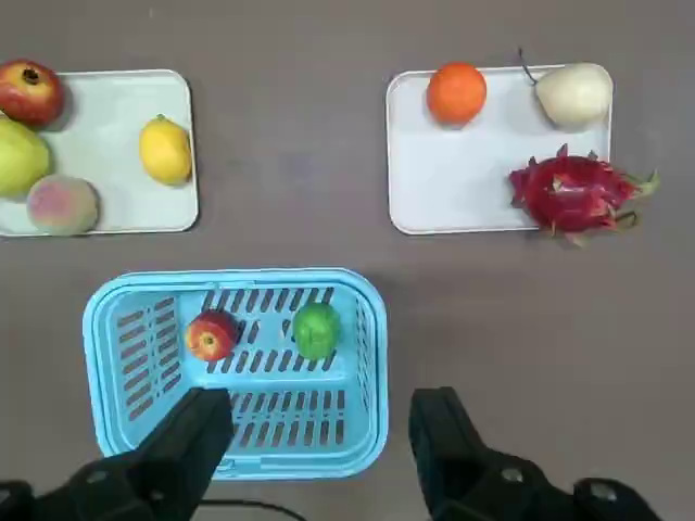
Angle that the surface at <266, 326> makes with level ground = 1 deg
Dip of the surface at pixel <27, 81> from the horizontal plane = 31 deg
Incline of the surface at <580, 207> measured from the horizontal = 20 deg
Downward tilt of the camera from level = 82 deg
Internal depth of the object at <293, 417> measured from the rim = 0.174 m
